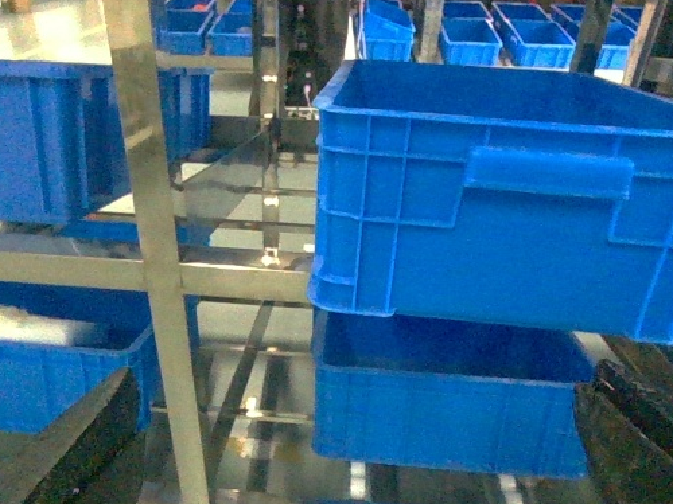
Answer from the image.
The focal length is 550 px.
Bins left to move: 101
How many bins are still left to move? 101 bins
Can you tell how much farther the camera is from the spot at pixel <181, 493> than from the spot at pixel <337, 160>? Give it in centimeters. About 37.2 cm.
From the camera, how far is the shelf post near <150, 252>? Give it in centimeters. About 55.1 cm.
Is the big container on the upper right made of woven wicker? No, it looks like plastic.
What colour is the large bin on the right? The large bin on the right is blue.
Depth estimate for the crate near <521, 184>, please. Give it in centimeters. About 38.0 cm.
How far into the scene is the spot at pixel <473, 247>, counting from the camera? Give it in centimeters. About 42.1 cm.
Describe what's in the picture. Several plastic bins sit on and around a metal rack, with more bins in the background and dark gripper fingers at the lower corners.
